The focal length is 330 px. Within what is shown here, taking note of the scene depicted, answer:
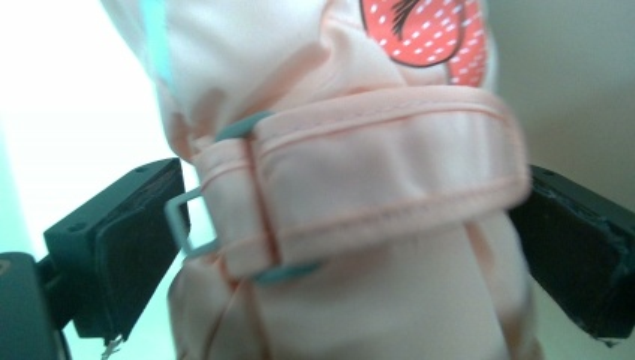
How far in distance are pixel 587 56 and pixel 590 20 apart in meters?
0.02

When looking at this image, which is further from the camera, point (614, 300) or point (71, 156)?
point (71, 156)

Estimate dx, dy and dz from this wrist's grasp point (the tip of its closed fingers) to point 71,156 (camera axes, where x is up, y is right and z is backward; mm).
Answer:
(18, -133, -49)

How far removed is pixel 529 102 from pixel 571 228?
10.9 centimetres

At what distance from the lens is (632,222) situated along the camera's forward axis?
0.207 feet

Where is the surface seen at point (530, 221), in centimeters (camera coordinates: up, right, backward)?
(-1.0, 5.3, -8.0)

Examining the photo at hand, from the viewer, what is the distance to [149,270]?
0.08 metres

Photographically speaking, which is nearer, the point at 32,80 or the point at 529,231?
the point at 529,231

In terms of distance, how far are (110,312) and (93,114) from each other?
0.14 m

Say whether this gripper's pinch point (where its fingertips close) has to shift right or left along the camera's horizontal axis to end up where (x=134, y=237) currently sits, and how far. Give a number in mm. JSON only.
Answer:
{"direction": "left", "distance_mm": 51}

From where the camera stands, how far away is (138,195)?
0.242 feet

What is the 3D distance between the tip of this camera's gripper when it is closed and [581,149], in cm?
12.6

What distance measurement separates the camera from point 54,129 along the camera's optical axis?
0.528ft

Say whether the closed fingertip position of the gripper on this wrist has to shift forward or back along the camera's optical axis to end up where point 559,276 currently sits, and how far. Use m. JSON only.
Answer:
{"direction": "back", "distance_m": 0.038}

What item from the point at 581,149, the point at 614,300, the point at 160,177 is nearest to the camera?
the point at 614,300

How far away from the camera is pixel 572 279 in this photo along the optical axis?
7.1cm

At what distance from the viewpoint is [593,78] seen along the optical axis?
0.16 meters

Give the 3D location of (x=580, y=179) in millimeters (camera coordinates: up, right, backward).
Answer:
(0, 127, -154)

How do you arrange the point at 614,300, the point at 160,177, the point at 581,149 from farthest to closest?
the point at 581,149
the point at 160,177
the point at 614,300

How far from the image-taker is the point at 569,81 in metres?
0.15

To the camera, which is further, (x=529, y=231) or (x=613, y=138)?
(x=613, y=138)

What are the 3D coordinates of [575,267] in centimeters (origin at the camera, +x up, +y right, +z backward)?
(-1.9, 5.6, -6.9)

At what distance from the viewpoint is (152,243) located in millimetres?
79

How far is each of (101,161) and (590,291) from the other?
7.60 inches

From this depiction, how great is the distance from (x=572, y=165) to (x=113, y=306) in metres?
0.19

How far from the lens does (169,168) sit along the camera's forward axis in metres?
0.09

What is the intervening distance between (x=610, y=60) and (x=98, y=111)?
25.4cm
